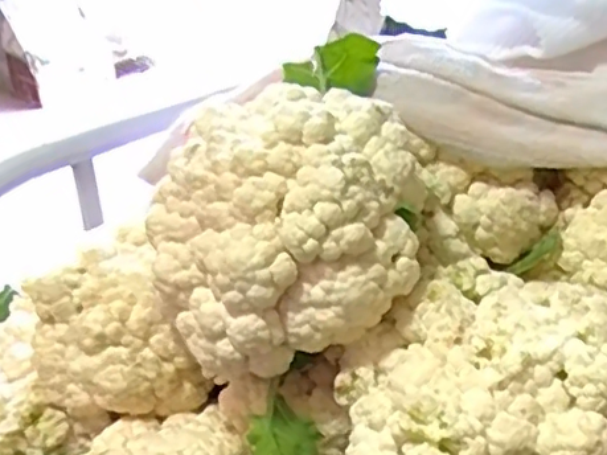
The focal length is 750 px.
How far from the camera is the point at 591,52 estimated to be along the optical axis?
2.069 feet

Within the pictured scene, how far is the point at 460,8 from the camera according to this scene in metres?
0.643

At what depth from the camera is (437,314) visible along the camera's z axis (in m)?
0.430

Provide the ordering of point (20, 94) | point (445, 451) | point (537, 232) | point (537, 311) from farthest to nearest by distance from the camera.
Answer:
point (20, 94)
point (537, 232)
point (537, 311)
point (445, 451)

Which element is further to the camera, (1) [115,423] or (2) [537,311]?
(1) [115,423]

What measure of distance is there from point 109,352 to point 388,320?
0.611 feet

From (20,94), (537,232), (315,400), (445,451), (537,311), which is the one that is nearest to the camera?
(445,451)

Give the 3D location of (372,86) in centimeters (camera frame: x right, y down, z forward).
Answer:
(4.7, -9.7, 51.4)

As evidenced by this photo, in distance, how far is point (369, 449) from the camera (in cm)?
41.4

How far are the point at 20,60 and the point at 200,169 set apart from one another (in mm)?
1354

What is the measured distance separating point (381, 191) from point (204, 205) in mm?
101

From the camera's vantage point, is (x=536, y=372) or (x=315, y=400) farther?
(x=315, y=400)

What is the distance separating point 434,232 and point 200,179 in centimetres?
18.0

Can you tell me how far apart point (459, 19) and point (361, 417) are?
375 mm

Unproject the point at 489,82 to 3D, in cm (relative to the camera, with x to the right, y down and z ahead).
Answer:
(13.0, -10.1, 52.0)

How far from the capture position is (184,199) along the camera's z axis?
44.5 cm

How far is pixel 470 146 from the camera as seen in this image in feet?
1.601

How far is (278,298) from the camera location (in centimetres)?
41.2

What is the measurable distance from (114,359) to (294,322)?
0.143 meters

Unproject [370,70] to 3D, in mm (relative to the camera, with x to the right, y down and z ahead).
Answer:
(46, -107, 514)

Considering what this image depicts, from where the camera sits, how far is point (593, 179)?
53.3cm

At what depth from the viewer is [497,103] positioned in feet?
1.684
